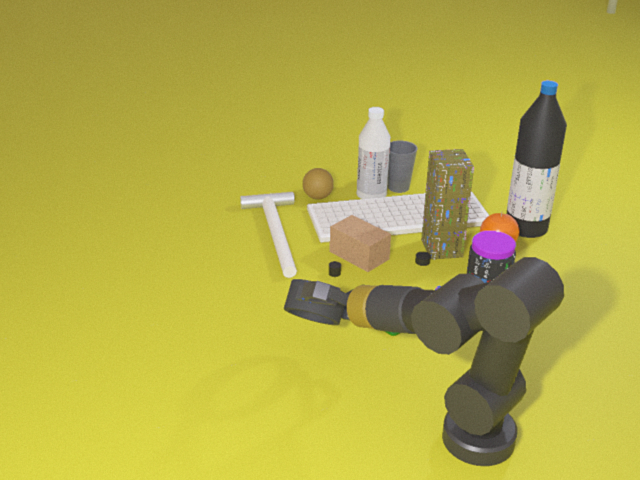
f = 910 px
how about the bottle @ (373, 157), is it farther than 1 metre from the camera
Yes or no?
Yes
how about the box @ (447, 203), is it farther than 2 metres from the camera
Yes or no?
No
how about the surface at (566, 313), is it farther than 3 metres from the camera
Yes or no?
No
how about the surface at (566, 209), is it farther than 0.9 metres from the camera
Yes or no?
Yes
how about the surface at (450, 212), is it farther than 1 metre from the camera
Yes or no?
Yes
